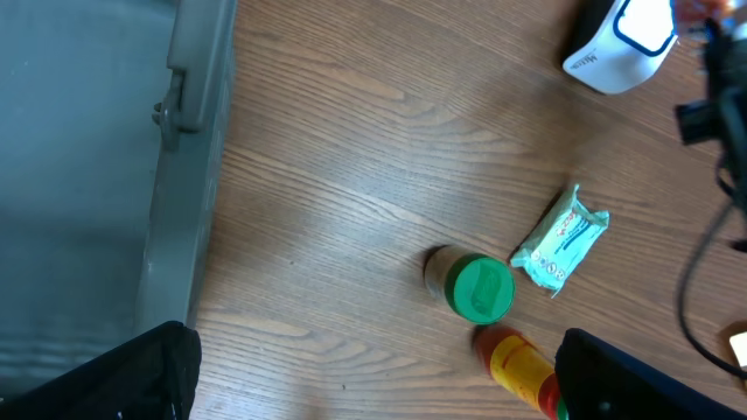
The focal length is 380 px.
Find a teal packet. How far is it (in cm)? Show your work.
Position in the image: (553, 250)
Edge pixels: (532, 278), (585, 207)
Span in pixels = sqrt((585 - 532)^2 + (278 - 207)^2) = 89 px
Actual span ≈ 10.4 cm
Depth = focal length * actual span / span in pixels = 380 * 10.4 / 89 = 44.4 cm
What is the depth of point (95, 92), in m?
0.358
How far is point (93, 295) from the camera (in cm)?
36.4
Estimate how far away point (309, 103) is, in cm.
40.5
